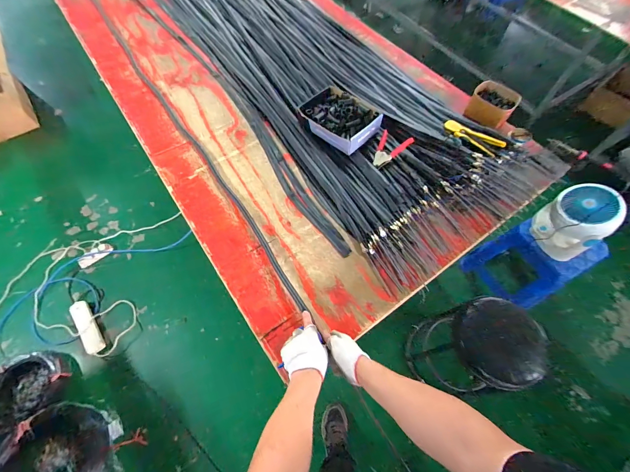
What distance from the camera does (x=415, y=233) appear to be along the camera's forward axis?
2.865 ft

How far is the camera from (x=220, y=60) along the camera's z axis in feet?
4.387

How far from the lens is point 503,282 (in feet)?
4.522

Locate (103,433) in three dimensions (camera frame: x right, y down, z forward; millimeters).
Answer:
(-911, 853, 1272)

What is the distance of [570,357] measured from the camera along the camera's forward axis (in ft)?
3.972

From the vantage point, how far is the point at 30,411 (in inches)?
50.57

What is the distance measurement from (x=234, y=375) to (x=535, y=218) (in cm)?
151.4

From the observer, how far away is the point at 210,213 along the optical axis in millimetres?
955

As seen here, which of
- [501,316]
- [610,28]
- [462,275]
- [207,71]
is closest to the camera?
[501,316]

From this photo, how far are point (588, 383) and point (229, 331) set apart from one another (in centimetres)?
158.5

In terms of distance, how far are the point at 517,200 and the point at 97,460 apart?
1888 mm

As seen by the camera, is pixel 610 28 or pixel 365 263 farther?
pixel 610 28

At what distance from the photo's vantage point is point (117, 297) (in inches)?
60.88

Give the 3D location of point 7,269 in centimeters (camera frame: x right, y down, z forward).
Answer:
(-180.2, 19.6, 173.9)

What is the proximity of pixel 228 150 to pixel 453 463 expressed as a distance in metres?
1.065

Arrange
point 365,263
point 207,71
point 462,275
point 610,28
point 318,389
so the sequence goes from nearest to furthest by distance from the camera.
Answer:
point 318,389
point 365,263
point 207,71
point 462,275
point 610,28

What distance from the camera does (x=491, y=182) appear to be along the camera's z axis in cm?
90.6

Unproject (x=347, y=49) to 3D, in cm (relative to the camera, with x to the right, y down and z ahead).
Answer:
(15.0, -85.2, 133.6)

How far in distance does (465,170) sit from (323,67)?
76.6cm

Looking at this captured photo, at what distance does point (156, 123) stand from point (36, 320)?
123.7 centimetres

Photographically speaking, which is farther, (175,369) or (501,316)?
(175,369)

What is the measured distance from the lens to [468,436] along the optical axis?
435 millimetres

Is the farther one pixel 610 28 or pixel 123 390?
pixel 610 28
